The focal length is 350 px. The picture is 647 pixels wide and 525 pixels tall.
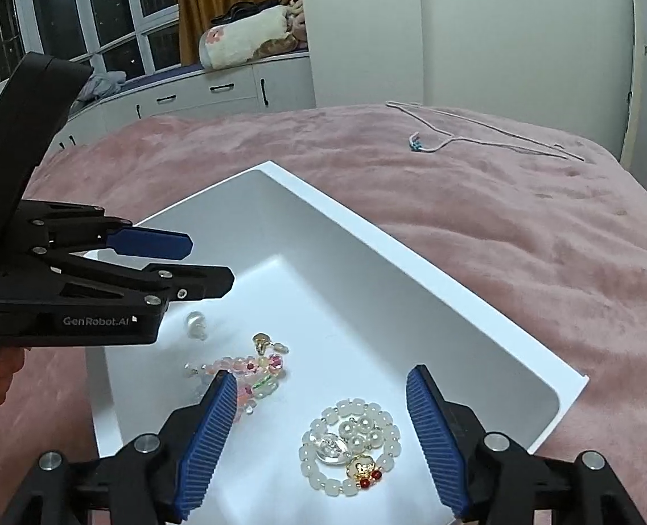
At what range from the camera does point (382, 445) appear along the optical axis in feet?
0.625

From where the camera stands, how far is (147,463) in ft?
0.208

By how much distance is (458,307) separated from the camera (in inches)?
5.69

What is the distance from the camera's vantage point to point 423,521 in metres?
0.150

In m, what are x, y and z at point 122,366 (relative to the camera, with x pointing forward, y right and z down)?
(0.174, -0.118, 0.060)

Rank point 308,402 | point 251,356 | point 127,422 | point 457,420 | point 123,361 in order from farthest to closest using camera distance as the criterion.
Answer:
point 251,356
point 308,402
point 123,361
point 127,422
point 457,420

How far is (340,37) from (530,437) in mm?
1194

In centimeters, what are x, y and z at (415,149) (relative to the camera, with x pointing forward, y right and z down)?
(45.6, 12.6, -15.9)

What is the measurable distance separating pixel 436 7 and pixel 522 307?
42.40 inches

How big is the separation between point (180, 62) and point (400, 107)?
2134 millimetres

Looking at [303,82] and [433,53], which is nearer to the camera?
[433,53]

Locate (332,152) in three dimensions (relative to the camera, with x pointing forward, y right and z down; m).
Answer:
(0.482, 0.013, -0.157)

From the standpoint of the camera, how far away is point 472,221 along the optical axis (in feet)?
1.097

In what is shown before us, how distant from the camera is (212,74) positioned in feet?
4.777

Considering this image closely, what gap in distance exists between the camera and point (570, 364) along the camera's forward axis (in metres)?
0.195

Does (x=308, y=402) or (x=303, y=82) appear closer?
(x=308, y=402)

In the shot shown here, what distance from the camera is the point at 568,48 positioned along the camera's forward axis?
813 millimetres

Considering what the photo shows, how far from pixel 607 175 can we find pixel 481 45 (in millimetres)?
803

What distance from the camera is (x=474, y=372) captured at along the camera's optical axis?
14.8 centimetres

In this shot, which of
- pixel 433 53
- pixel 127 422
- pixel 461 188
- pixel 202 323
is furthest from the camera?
pixel 433 53

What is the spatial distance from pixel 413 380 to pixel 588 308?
22.6cm

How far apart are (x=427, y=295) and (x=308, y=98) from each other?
1.495m

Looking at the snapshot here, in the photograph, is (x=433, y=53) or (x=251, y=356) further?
(x=433, y=53)
